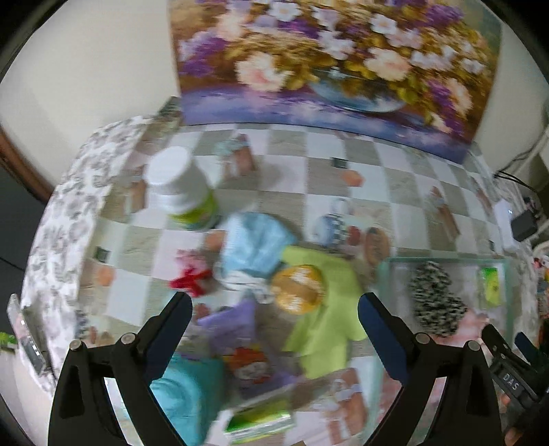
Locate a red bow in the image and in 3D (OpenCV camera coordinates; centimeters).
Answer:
[188, 281], at (-9.3, 5.0, 21.5)

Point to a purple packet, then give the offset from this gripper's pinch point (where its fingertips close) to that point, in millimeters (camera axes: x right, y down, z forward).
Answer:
(237, 329), offset (-36, 57, 61)

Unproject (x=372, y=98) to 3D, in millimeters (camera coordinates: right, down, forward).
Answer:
(167, -231, 270)

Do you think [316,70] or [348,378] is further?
[316,70]

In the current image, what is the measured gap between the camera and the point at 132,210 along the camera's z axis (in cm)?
26.9

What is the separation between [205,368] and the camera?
0.148 meters

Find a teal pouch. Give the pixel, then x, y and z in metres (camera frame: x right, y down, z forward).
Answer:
[188, 394], at (-0.061, 0.113, 0.110)

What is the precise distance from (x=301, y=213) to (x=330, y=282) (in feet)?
0.317

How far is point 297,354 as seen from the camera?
0.199 metres

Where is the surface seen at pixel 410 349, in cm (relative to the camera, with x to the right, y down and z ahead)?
(5.3, 4.4, 6.0)

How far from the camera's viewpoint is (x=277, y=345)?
0.204 metres

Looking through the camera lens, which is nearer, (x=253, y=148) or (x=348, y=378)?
(x=348, y=378)

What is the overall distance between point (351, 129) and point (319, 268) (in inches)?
10.48

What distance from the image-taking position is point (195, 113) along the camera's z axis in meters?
0.328

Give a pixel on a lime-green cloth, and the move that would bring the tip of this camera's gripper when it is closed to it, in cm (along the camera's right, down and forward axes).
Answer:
(329, 329), offset (5.8, 6.2, 6.8)

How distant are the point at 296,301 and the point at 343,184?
177 mm

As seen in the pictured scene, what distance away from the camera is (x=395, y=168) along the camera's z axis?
29.5 cm

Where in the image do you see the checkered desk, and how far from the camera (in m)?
(394, 178), 0.286 m

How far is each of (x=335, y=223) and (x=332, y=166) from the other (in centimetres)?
9.7

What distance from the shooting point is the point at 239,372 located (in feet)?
0.582

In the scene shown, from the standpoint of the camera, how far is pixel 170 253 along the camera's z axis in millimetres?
247

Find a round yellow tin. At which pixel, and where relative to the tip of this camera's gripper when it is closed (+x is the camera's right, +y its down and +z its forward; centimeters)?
(297, 285), offset (2.5, 1.6, 8.1)

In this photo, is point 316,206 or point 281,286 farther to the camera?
point 316,206
